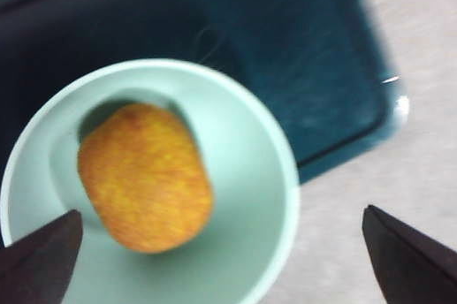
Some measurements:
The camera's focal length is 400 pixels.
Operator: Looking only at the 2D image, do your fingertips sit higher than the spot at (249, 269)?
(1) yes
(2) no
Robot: 1
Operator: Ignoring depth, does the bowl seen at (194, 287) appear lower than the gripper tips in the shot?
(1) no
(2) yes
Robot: 2
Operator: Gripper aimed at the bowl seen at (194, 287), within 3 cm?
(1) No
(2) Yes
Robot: 1
